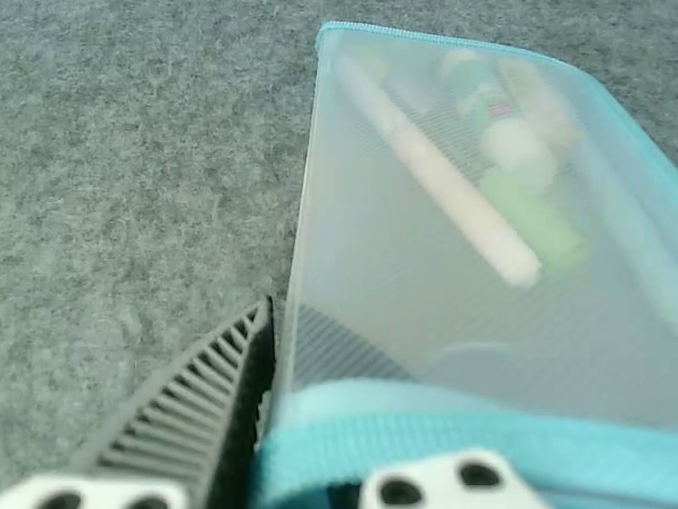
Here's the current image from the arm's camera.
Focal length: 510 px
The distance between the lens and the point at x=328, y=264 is eighteen centimetres.
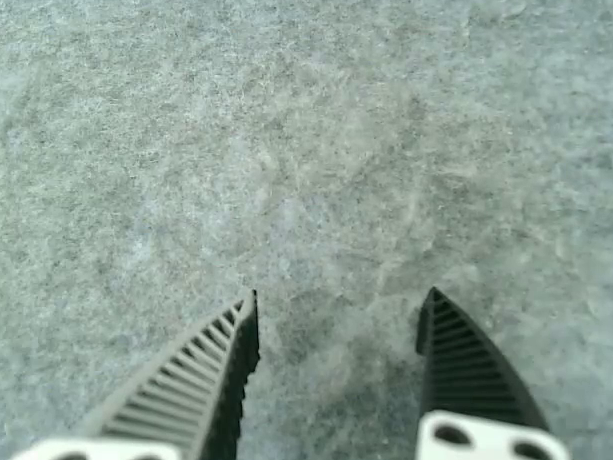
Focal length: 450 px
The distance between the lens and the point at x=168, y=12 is twenty-three centimetres.
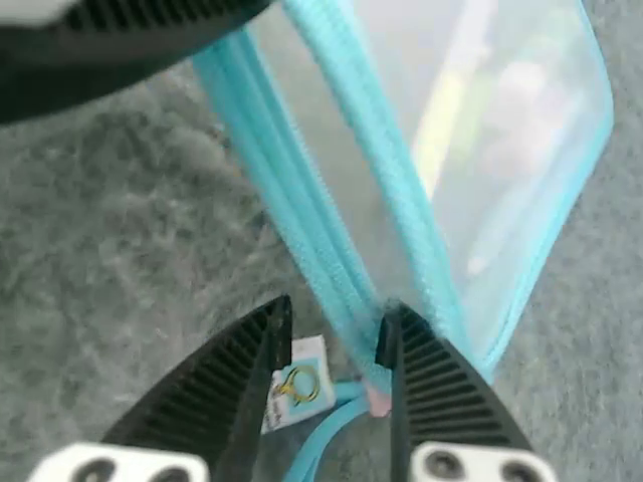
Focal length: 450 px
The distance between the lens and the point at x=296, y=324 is seventeen centimetres.
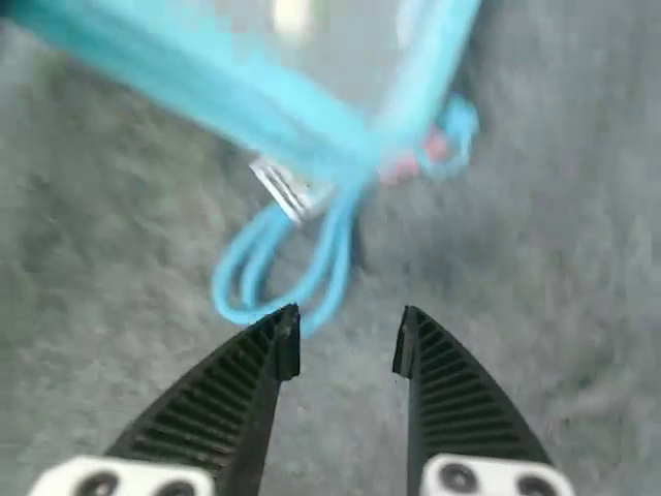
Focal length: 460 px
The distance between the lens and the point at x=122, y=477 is seven centimetres.
